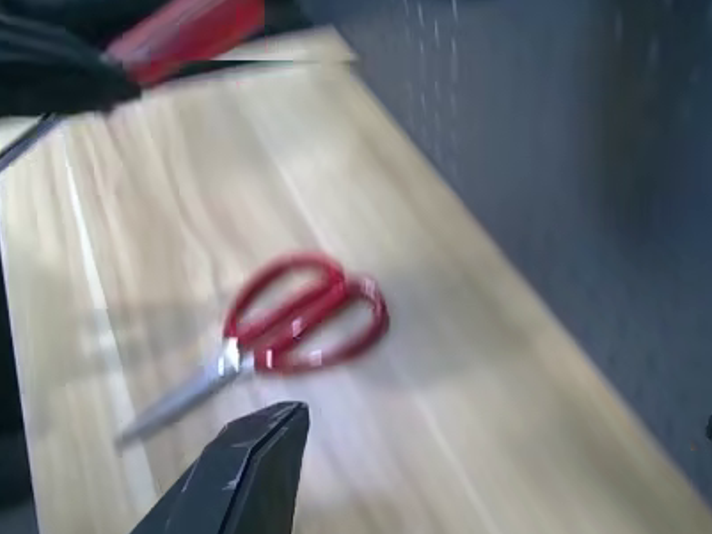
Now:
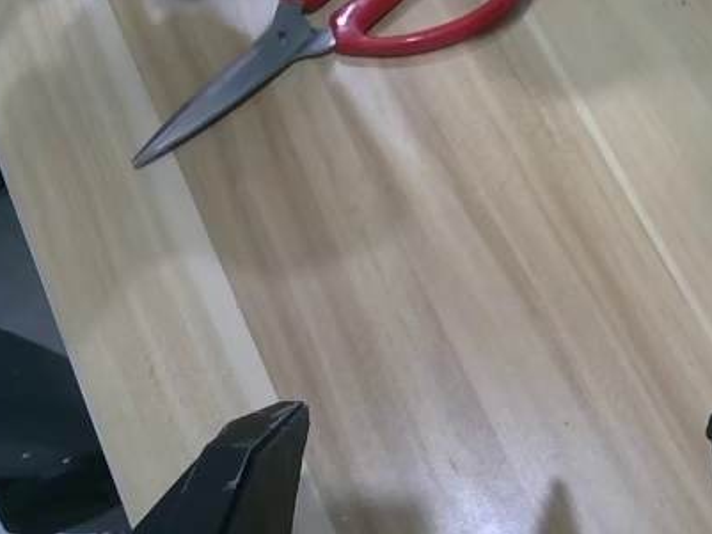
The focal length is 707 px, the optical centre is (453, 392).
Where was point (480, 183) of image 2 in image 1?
[344, 449]
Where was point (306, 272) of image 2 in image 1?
hidden
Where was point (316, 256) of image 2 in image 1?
hidden
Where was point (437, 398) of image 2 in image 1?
out of view
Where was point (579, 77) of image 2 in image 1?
[417, 378]
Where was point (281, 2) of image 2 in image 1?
[223, 340]
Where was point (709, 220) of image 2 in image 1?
[502, 464]
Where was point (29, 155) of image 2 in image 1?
[47, 447]
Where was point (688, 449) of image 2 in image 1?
out of view
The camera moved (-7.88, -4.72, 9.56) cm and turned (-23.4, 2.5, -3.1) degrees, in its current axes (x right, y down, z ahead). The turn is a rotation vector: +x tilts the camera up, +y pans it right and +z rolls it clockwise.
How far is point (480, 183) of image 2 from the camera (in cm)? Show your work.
Same point in image 1: (344, 449)
Lens distortion: small
With the camera's turn undone = (344, 449) rotated by (23.4, -2.5, 3.1) degrees = (310, 143)
Parallax in x = 310 − 480 = -170 px
Pixels from centre = 310 − 453 = -143 px
Depth = (focal length × move right − pixels from centre × move ahead) ÷ parallax = (707 × (-7.88) − (-143) × 9.56) ÷ (-170) = (-5571.16 − (-1367.08)) ÷ (-170) = -4204.08 ÷ (-170) = 24.7 cm
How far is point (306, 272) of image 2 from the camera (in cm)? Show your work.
Same point in image 1: hidden, so can't triangulate
Estimated depth ≈ 23.6 cm
